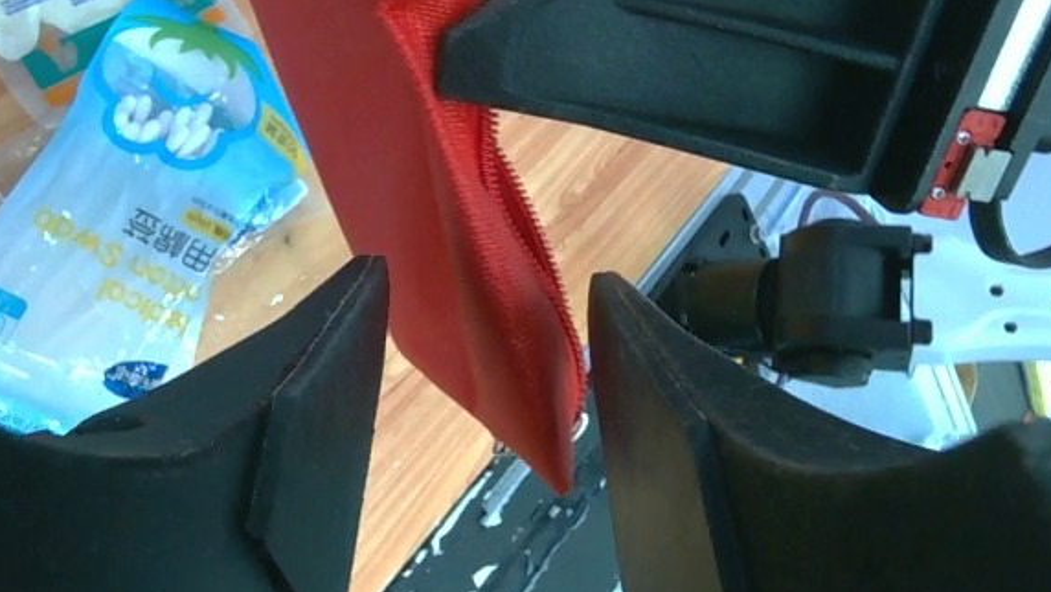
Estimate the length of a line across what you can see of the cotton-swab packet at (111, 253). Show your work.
Real size ≈ 7.6 cm
Opposite edges: (13, 189), (205, 316)
Size in the image = √((205 - 13)² + (316 - 189)²) = 230 px
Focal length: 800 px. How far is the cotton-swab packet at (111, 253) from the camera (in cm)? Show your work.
Depth = focal length · real size / size in the image = 800 · 7.6 / 230 = 26.4 cm
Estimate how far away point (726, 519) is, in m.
0.065
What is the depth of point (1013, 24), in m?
0.124
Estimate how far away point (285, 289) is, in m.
0.343
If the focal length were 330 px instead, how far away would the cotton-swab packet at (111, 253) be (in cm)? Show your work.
Depth = focal length · real size / size in the image = 330 · 7.6 / 230 = 10.9 cm
